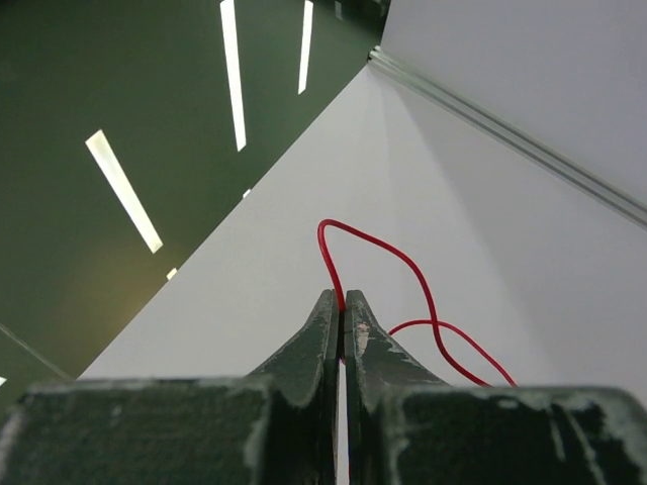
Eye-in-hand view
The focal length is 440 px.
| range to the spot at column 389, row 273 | 0.73 meters. |
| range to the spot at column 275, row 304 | 0.69 meters. |
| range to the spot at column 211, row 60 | 2.16 meters. |
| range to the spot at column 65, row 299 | 1.98 meters. |
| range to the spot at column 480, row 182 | 0.82 meters. |
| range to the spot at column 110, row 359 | 0.63 meters. |
